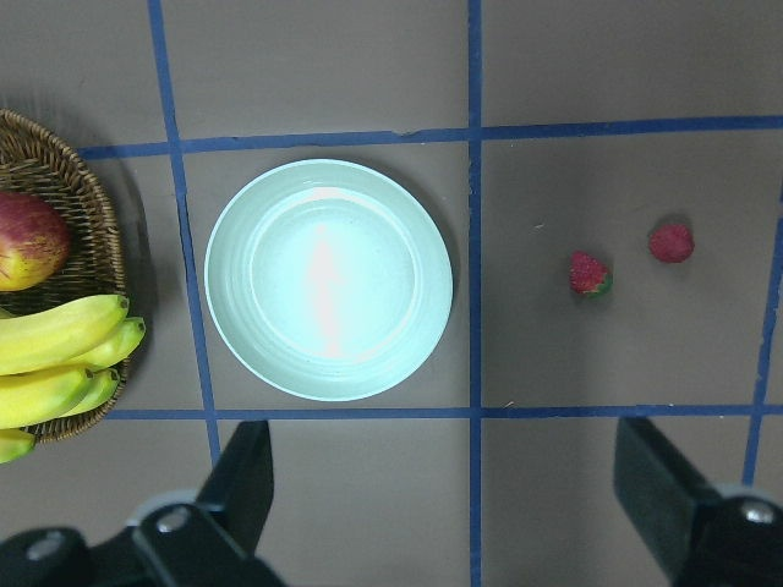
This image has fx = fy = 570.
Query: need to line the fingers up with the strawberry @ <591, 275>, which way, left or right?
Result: My answer: right.
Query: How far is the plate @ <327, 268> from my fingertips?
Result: The fingertips are 32.1cm from the plate.
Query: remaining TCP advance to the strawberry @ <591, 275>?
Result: Approx. 28.4cm.
